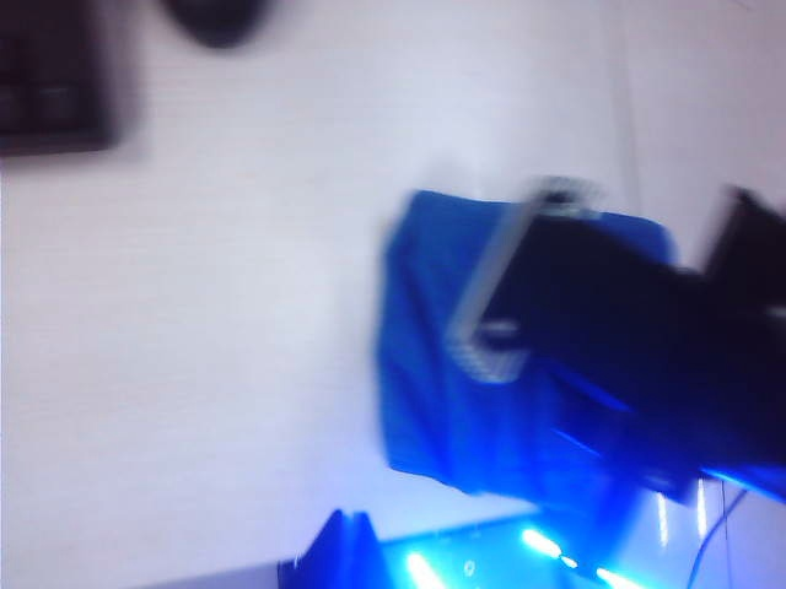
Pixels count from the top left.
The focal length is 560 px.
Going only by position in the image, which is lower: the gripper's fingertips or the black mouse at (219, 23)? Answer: The gripper's fingertips.
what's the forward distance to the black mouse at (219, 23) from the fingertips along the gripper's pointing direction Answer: 9.0in.
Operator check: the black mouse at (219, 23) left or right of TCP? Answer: Left.
